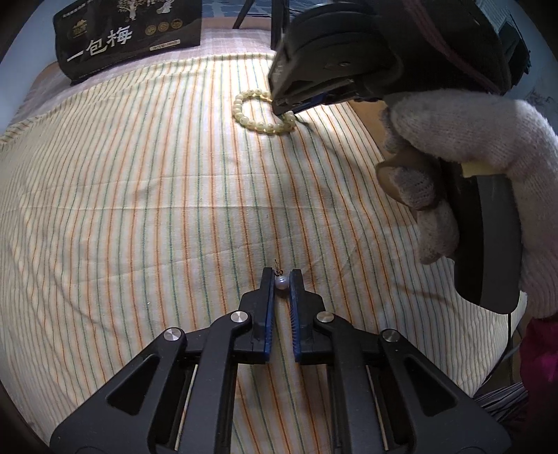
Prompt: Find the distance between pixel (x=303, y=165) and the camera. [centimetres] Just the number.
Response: 15.9

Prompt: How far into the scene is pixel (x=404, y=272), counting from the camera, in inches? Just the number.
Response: 5.6

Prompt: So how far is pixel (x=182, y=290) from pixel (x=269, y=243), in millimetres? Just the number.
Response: 59

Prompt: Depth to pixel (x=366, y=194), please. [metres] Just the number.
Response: 0.162

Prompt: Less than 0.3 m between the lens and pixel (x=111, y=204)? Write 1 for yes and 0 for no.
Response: 1

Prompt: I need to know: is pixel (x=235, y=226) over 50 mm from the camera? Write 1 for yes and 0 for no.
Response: 1

